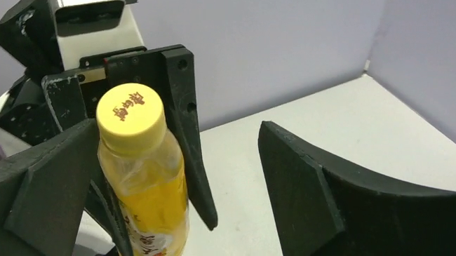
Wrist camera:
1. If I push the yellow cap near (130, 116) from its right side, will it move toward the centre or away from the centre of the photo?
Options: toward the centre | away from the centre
away from the centre
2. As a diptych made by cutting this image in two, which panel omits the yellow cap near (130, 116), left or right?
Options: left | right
right
